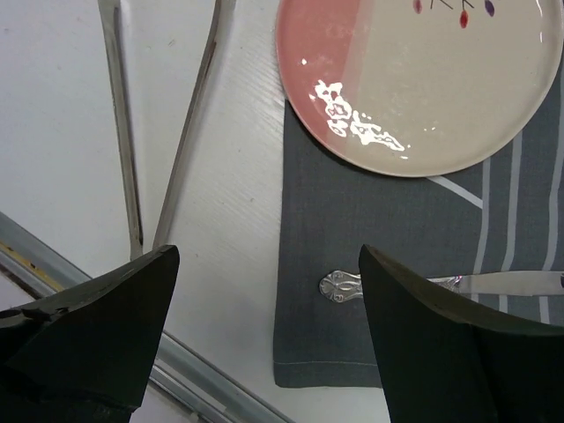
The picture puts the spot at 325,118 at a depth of 266 mm.
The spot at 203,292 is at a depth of 290 mm.
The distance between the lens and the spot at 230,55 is 278 mm.
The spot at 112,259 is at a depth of 294 mm.
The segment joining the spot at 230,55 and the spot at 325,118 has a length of 94 mm.
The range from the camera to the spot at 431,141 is 264 mm.
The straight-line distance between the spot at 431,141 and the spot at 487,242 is 91 mm.
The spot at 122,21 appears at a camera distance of 283 mm.
